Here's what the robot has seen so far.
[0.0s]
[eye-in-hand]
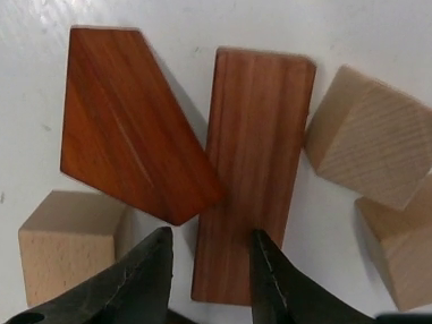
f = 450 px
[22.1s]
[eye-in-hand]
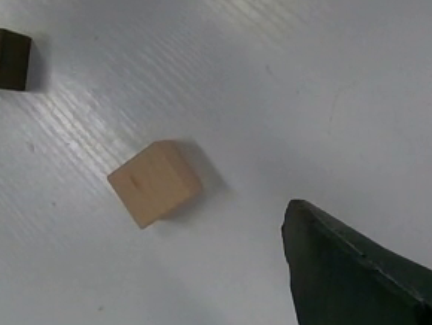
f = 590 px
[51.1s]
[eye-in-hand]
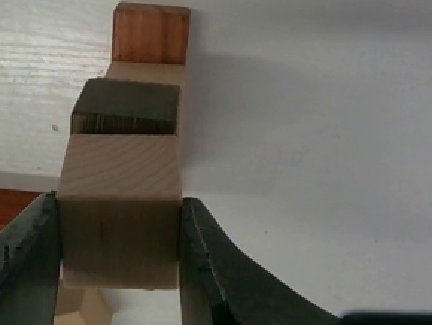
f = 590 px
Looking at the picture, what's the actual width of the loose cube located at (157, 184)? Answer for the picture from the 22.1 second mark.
About 34 mm
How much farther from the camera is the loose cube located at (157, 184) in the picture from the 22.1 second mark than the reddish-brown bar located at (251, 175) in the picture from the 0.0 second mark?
126 mm
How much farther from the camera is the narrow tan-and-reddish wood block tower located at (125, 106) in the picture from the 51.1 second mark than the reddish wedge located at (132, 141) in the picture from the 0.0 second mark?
49 mm
